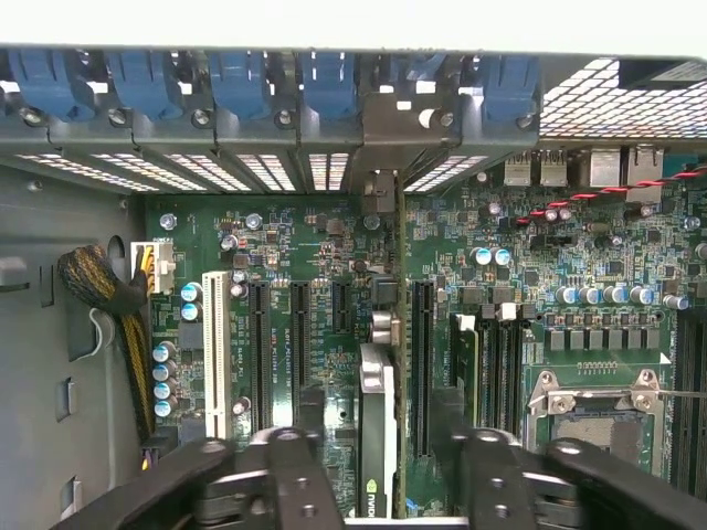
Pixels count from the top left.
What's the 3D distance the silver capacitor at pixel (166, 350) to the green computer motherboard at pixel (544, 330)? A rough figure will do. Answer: roughly 191 millimeters
